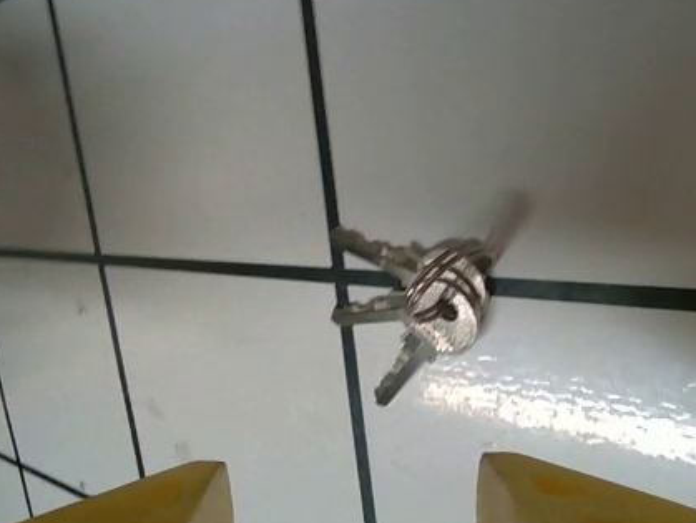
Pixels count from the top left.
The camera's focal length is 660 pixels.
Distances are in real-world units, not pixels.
Distance of the spot at x=464, y=293 relative to the spot at x=186, y=445? Roughly is fine. approximately 119 mm
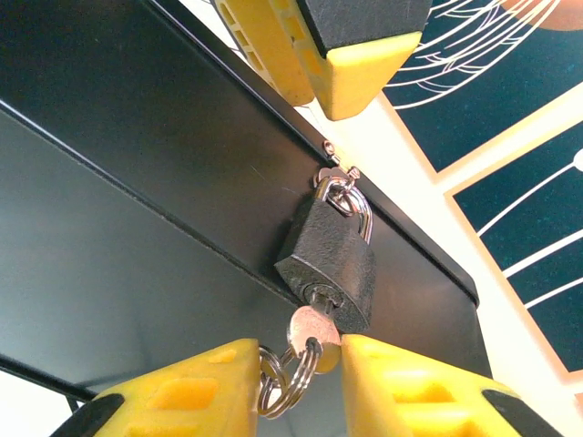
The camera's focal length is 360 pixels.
Distance of the spot at x=467, y=63 relative to the spot at x=560, y=374? Roughly is fine. approximately 486 mm
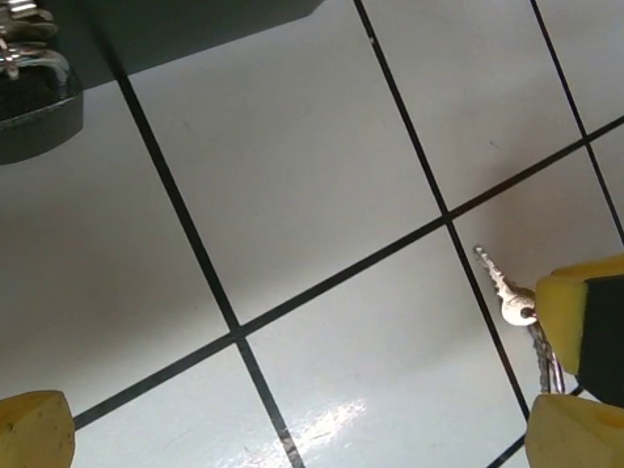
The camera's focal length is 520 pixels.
Distance of the spot at x=0, y=154 relative to the spot at x=354, y=396? Roughly is fine. approximately 138 mm
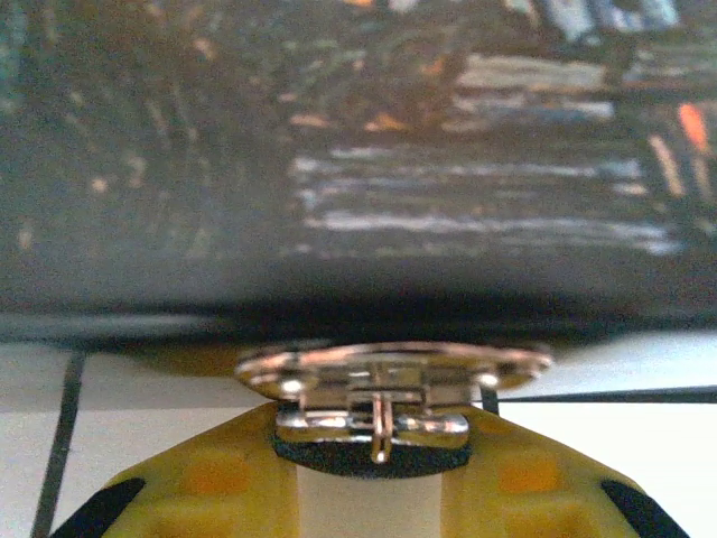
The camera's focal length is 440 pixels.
Distance of the spot at x=418, y=293 relative to the spot at x=559, y=426? Roughly is fine. approximately 80 mm
